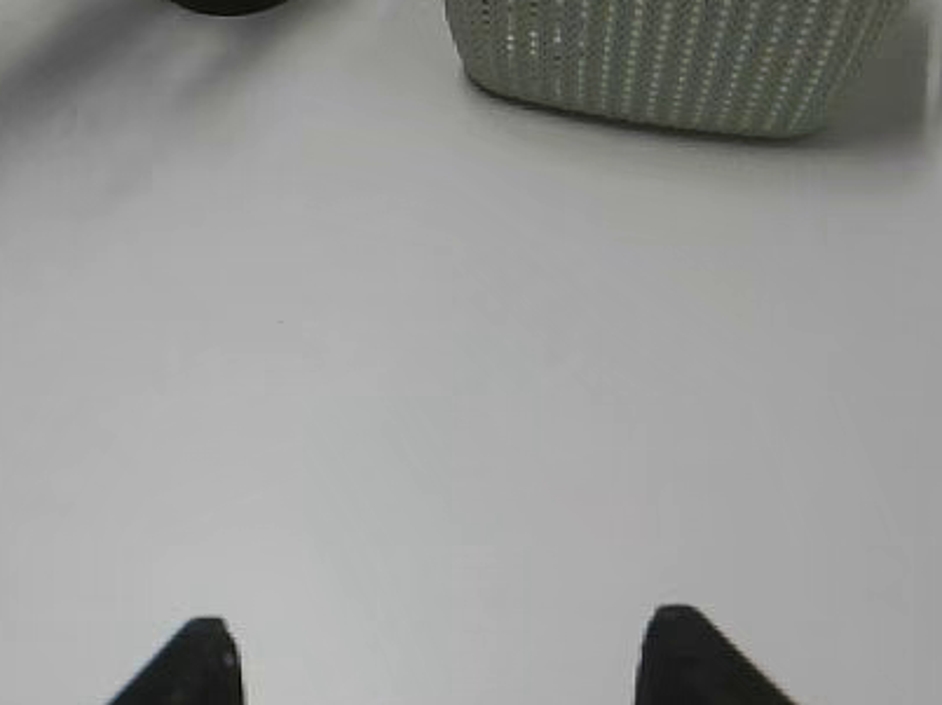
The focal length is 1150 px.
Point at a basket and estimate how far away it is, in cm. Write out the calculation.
Position in the image: (683, 38)
Edge pixels: (455, 42), (877, 42)
Size in the image = 877 − 455 = 422 px
Real size ≈ 17.6 cm
Distance from the camera = focal length × real size ÷ size in the image = 1150 × 17.6 ÷ 422 = 48.0 cm
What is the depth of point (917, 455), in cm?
41.3
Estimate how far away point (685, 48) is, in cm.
47.2
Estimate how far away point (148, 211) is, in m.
0.48
